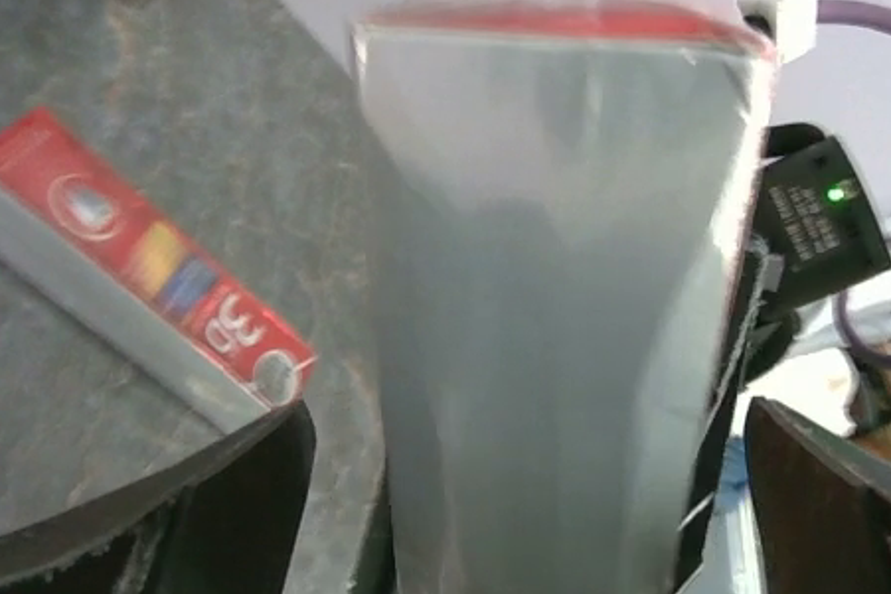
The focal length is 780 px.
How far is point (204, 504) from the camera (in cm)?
9.9
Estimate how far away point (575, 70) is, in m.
0.073
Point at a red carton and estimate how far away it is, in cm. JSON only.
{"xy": [34, 196], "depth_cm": 35.8}
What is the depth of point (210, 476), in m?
0.101
